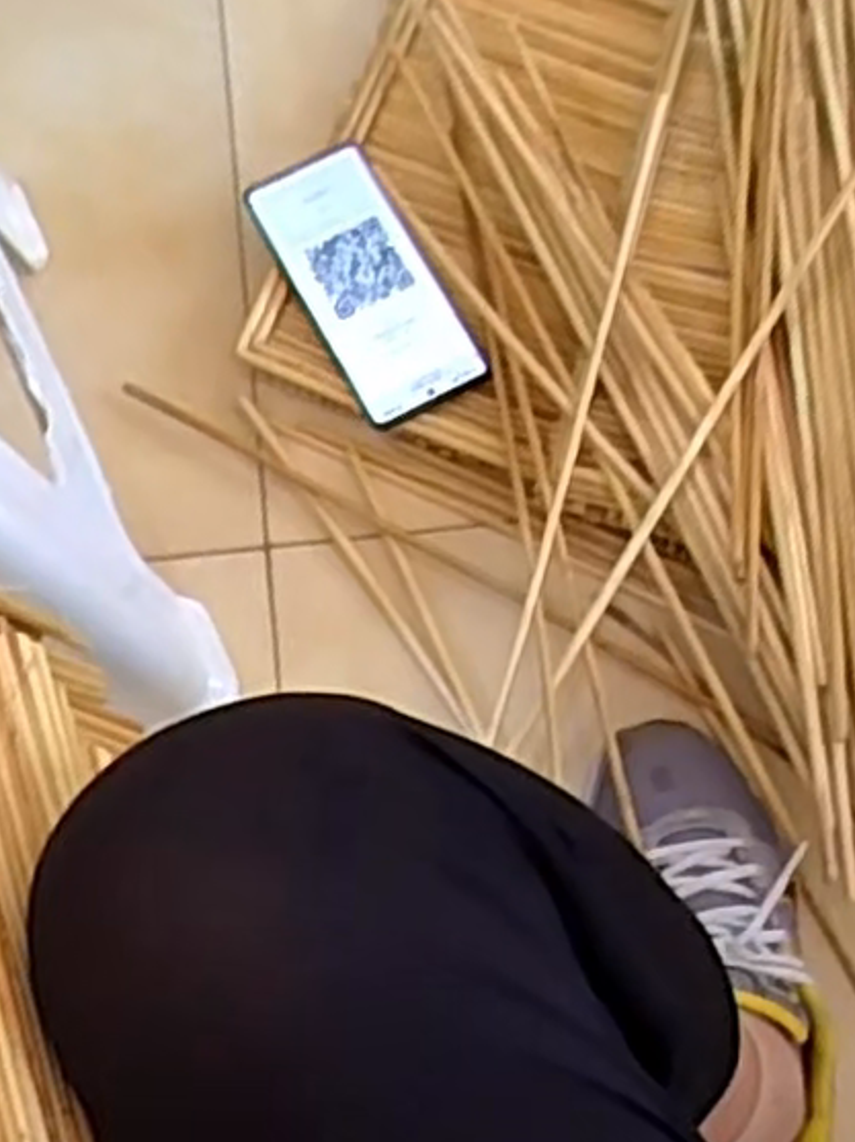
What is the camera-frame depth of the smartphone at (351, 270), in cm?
74.5
